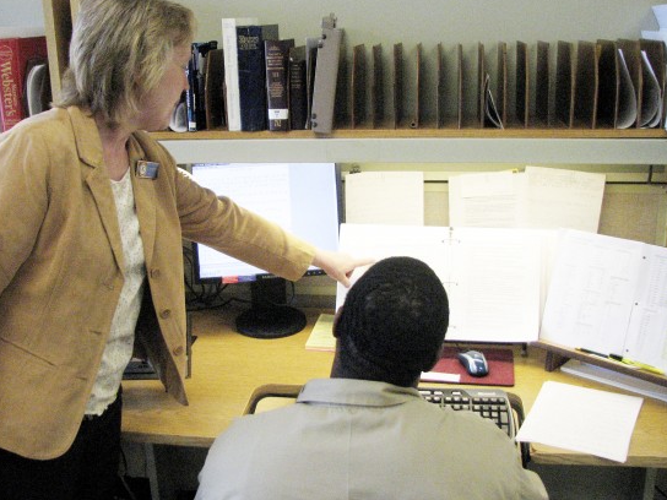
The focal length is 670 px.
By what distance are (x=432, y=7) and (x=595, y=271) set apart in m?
0.82

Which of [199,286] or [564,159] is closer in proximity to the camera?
[564,159]

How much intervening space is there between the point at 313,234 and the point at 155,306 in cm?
64

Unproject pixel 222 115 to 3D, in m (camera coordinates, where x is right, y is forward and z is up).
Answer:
(-0.30, 1.79, 0.36)

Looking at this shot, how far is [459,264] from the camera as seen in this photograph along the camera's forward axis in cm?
178

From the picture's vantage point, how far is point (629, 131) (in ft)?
5.17

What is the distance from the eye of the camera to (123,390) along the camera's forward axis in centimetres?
163

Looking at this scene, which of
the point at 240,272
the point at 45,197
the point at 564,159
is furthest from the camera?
the point at 240,272

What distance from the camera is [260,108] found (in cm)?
169

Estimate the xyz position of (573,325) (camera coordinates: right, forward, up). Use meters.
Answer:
(0.59, 1.67, -0.19)

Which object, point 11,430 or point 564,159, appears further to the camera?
point 564,159

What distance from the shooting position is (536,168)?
1846 millimetres

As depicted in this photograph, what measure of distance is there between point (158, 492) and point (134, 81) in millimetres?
1351

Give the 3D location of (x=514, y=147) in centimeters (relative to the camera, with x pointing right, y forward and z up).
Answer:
(43, 160, 24)

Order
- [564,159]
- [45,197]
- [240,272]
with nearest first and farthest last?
[45,197] → [564,159] → [240,272]

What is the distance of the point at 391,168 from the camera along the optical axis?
1.96m

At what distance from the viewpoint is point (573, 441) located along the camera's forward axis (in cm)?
138

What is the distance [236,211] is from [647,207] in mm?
1137

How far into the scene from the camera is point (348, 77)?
1.72 metres

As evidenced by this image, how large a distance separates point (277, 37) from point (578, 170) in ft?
2.96

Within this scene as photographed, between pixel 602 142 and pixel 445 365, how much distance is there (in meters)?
0.66

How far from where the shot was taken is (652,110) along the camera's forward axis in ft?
5.17
